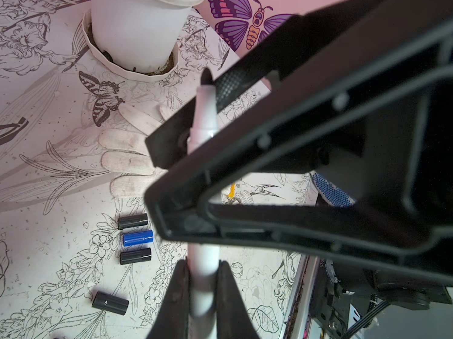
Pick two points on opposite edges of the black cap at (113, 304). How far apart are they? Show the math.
True span ~ 3.4 cm
Opposite edges: (94, 298), (127, 308)
Span in pixels = sqrt((127 - 94)**2 + (308 - 298)**2) = 34 px
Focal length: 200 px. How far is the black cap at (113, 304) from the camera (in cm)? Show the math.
Depth = focal length * true span / span in pixels = 200 * 3.4 / 34 = 20.0 cm
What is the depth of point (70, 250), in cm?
21.9
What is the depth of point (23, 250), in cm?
20.2
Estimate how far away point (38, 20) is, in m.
0.309
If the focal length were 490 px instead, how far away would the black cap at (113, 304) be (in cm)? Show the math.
Depth = focal length * true span / span in pixels = 490 * 3.4 / 34 = 49.0 cm
